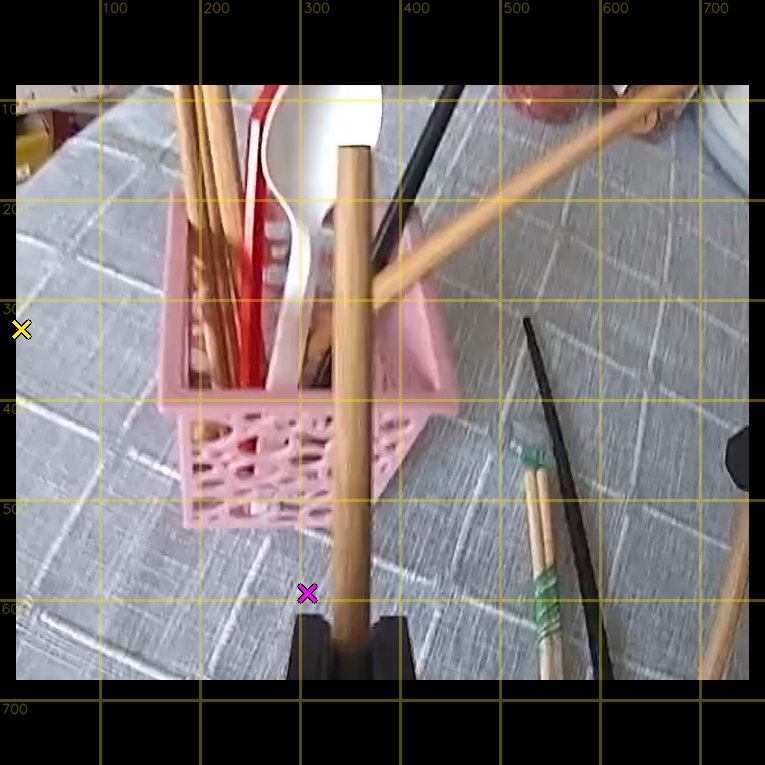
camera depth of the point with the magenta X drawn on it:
247 mm
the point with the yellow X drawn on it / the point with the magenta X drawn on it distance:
164 mm
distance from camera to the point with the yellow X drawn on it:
271 mm
